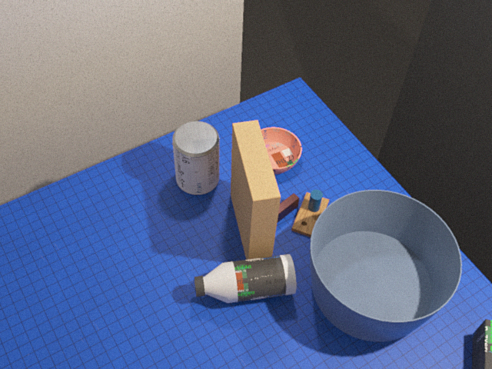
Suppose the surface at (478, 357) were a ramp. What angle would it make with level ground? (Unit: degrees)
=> 90
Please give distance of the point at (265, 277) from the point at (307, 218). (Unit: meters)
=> 0.160
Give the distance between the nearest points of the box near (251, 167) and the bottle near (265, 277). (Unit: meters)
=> 0.008
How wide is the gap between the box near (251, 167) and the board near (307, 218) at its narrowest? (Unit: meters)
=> 0.045
